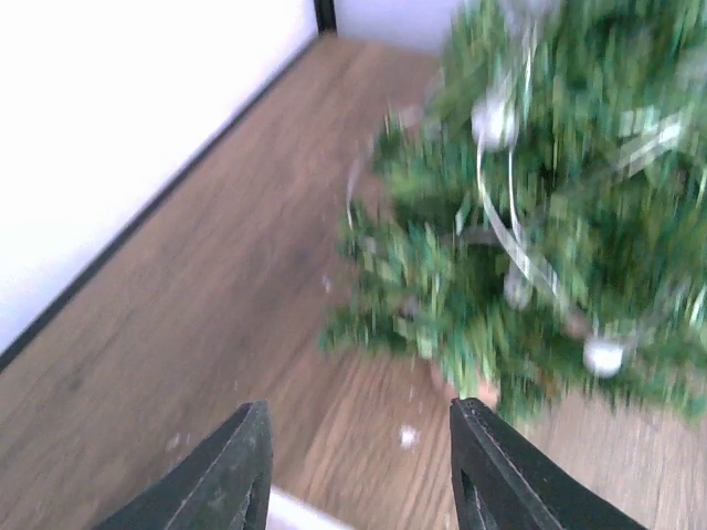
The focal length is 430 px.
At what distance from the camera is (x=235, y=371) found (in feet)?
1.55

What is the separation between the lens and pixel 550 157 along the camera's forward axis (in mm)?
158

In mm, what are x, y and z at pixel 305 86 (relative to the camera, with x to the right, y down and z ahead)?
(-92, -317, 750)

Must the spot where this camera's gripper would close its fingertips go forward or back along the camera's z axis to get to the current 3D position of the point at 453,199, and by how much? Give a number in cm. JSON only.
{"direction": "forward", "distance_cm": 8.0}

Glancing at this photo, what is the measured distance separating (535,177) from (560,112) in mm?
24

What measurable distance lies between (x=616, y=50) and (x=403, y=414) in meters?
0.36

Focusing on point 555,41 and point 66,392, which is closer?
point 555,41

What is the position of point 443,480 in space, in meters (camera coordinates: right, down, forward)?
(0.079, 0.195, 0.395)

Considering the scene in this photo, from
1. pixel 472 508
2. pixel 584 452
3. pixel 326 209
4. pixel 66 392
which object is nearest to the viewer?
pixel 472 508

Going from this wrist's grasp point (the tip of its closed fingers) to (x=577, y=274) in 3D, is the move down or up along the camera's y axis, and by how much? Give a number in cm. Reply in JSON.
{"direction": "up", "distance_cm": 3.3}

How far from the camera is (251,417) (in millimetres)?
82

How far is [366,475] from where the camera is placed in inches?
15.90

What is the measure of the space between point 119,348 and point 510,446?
1.741ft

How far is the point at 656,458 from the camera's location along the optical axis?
15.37 inches

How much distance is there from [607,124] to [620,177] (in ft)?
0.07

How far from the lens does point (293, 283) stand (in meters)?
0.53

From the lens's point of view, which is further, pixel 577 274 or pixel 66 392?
pixel 66 392

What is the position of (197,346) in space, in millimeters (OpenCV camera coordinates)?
(-184, 88, 493)

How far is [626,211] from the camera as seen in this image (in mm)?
164

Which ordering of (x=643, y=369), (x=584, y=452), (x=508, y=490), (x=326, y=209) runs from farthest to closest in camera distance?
1. (x=326, y=209)
2. (x=584, y=452)
3. (x=643, y=369)
4. (x=508, y=490)

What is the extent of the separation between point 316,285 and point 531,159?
388mm

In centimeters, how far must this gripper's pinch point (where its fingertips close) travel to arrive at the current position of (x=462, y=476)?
2.3

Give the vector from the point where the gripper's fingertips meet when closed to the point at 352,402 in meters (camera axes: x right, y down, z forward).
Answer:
(-0.006, 0.102, 0.348)

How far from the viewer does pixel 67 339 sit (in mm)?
513

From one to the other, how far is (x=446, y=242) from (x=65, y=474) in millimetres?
465

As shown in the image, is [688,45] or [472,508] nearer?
[472,508]

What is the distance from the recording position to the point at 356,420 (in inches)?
17.03
